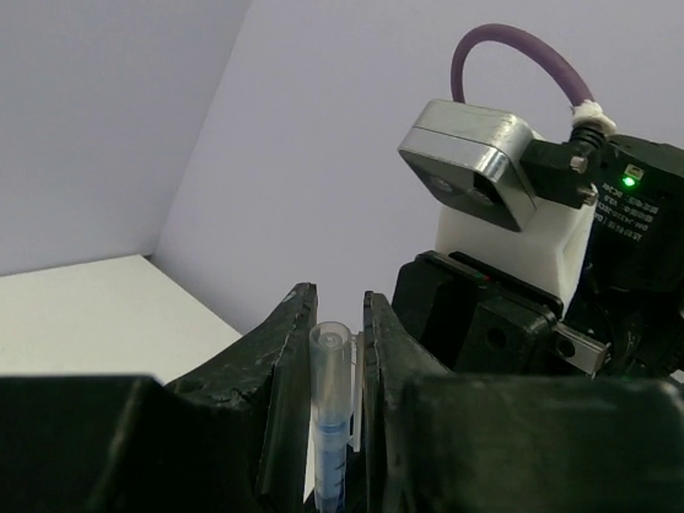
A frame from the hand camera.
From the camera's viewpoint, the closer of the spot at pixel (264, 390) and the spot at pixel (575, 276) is the spot at pixel (264, 390).
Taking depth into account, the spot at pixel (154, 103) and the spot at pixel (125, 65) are 89 mm apart.
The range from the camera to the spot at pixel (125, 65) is 707 mm.
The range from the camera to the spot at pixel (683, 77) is 576 mm.
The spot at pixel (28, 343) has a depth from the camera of 590 mm.
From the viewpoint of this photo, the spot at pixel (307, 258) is 863 mm away.
